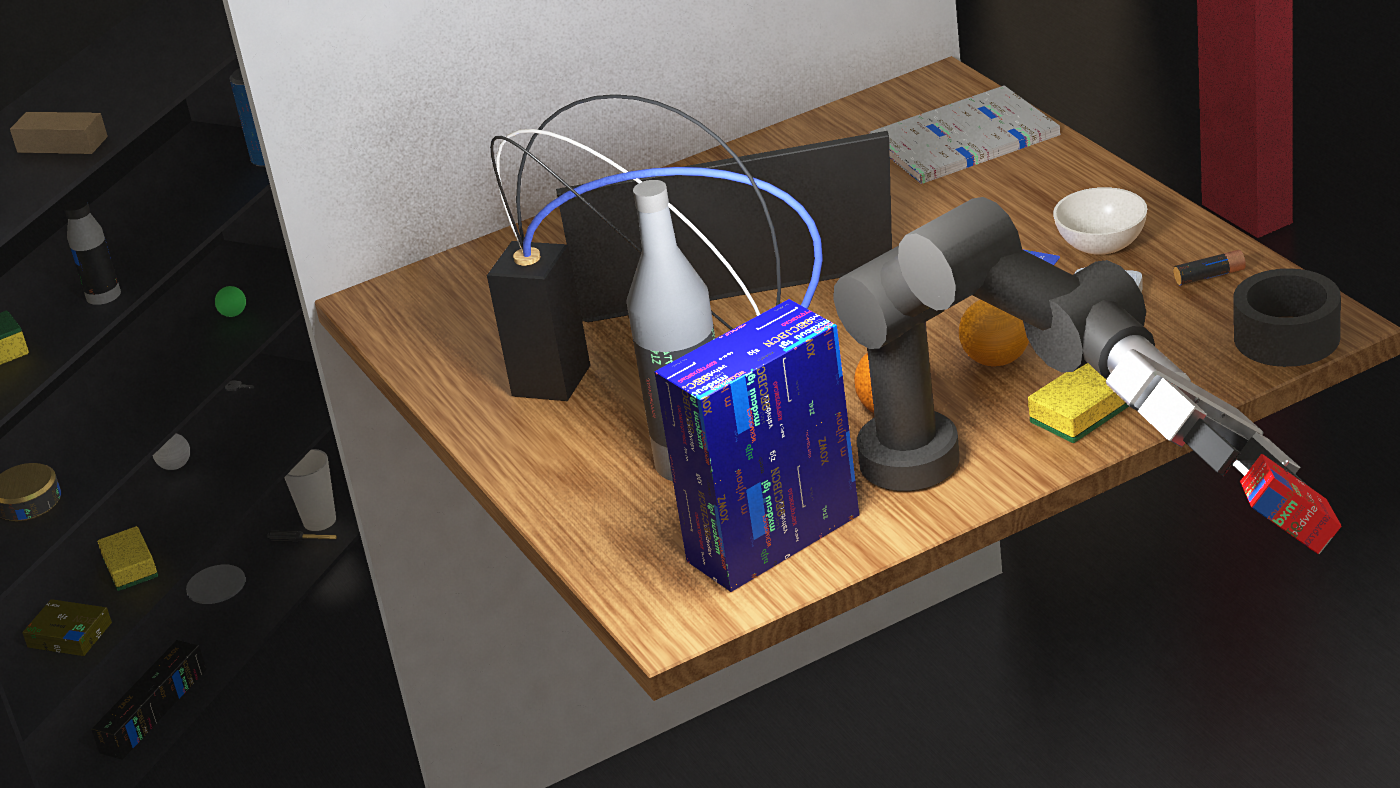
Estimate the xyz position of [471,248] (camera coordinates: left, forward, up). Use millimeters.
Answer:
(255, 2842, 162)

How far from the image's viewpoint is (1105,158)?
2823 mm

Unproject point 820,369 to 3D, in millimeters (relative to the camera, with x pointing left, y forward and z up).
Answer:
(-106, 2233, 21)

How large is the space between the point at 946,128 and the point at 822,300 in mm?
355

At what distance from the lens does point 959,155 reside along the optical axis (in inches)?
112.07

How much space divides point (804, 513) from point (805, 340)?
175 mm

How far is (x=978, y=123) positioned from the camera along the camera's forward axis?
2.902 meters

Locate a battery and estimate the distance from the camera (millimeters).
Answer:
(1209,267), 2581 millimeters

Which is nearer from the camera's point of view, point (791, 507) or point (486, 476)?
point (791, 507)

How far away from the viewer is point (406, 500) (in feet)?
9.753

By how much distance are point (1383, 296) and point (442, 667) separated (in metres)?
1.692

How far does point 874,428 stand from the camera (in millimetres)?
2392

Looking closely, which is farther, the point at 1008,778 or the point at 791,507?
the point at 1008,778

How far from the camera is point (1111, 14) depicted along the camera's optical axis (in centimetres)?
488.1

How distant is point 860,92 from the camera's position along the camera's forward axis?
9.933 ft

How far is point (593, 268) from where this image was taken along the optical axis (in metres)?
2.609

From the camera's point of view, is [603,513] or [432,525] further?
[432,525]

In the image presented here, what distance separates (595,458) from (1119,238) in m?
0.596
